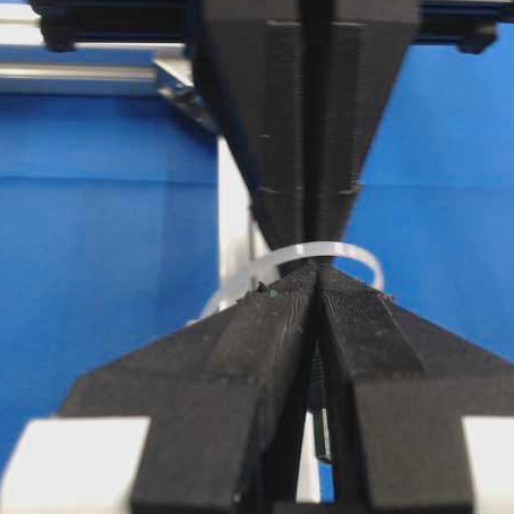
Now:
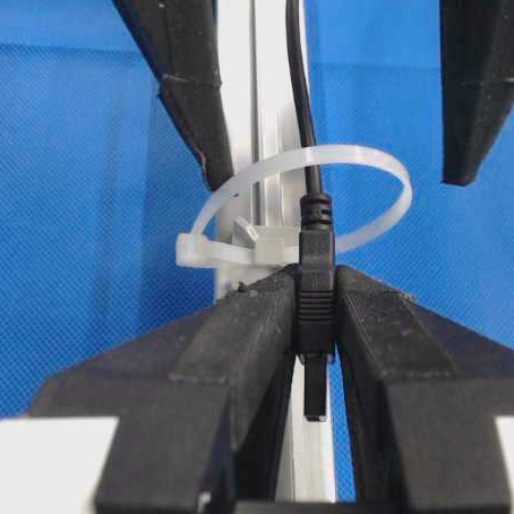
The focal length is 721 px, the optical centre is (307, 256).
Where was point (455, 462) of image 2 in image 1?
on the gripper
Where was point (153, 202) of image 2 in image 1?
[168, 301]
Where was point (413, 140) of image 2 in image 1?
[388, 245]
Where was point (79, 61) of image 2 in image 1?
[105, 188]
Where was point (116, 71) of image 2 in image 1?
[135, 196]
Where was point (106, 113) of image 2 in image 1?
[128, 230]
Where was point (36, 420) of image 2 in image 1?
on the gripper
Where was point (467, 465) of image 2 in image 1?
on the gripper
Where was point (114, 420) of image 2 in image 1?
on the gripper
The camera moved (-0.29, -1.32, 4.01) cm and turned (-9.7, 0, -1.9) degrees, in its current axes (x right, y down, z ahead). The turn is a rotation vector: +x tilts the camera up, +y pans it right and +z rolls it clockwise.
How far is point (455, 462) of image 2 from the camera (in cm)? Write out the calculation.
In image 1: it moves with the camera, so can't triangulate
Estimated depth ≈ 6.4 cm
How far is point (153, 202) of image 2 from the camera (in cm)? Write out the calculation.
In image 1: (168, 301)
Lens distortion: small
Corrected for the turn = (168, 301) rotated by (9.7, 0, 1.9) degrees = (168, 174)
Parallax in y = 174 − 202 = -28 px
Pixels from centre = 174 − 256 = -82 px
Depth = (focal length × move down − pixels from centre × move ahead) ÷ parallax = (721 × (-1.32) − (-82) × 4.01) ÷ (-28) = (-951.72 − (-328.82)) ÷ (-28) = -622.9 ÷ (-28) = 22.2 cm
